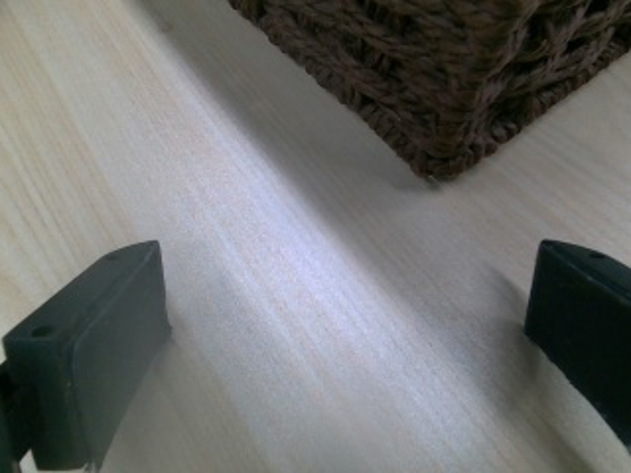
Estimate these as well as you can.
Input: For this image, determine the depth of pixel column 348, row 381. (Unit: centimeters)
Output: Maybe 11.7 cm.
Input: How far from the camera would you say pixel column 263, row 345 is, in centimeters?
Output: It's about 12.1 cm away.
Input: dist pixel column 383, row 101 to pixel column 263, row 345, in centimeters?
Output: It comes to 8.4 cm.
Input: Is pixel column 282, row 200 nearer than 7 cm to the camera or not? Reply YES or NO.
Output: NO
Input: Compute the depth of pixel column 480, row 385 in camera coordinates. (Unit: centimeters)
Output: Around 11.5 cm.
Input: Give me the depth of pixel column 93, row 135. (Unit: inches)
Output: Maybe 6.2 in.
